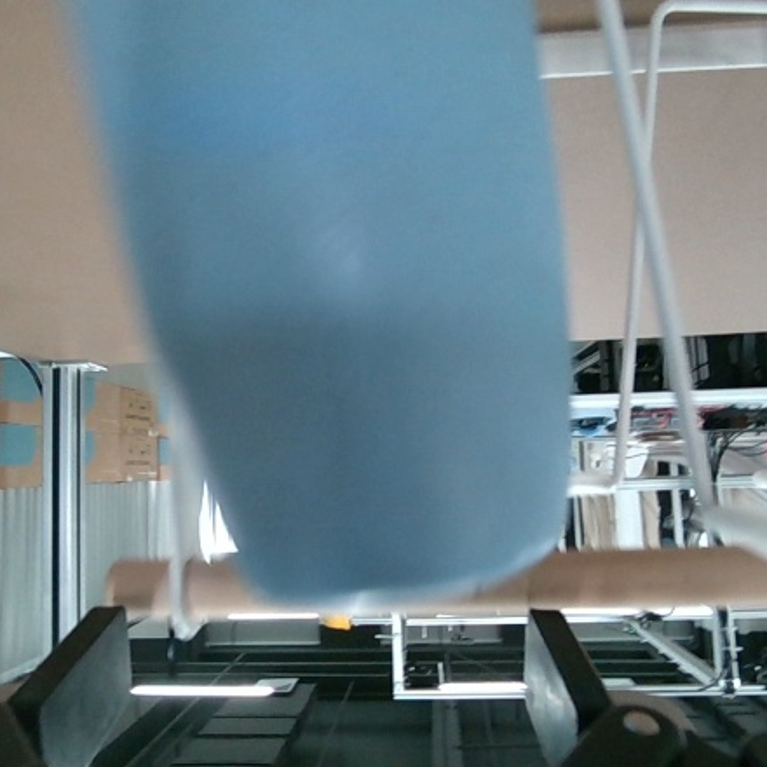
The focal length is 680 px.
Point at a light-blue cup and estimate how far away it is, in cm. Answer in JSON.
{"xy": [330, 281], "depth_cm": 9.9}
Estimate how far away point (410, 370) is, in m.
0.103
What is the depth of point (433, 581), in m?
0.109
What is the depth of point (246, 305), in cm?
10.1
